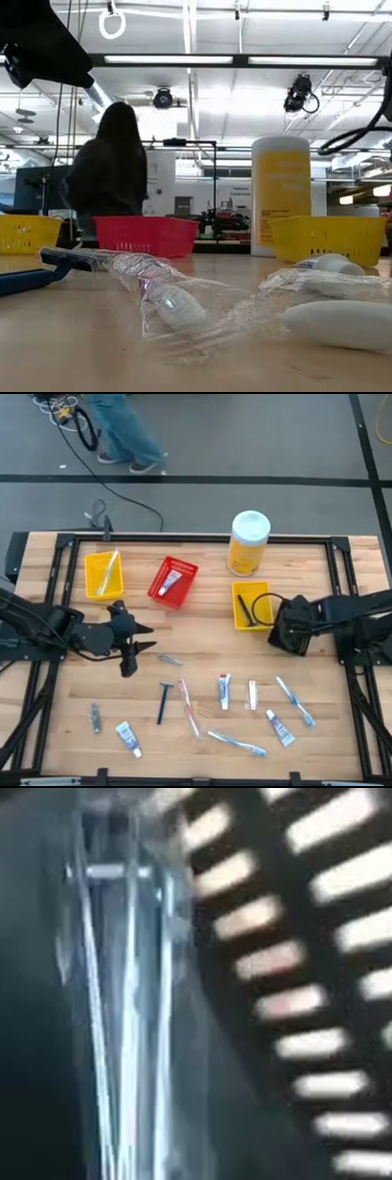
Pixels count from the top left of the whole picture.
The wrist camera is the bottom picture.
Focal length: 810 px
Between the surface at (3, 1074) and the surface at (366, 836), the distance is 5.9 centimetres.
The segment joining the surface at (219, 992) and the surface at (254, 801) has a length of 3.3 centimetres.
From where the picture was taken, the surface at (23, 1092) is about 11.6 centimetres away.
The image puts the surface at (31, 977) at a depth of 11.9 centimetres.
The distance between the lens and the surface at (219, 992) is 12.8 centimetres.
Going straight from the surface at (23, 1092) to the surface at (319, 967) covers 4.5 centimetres.
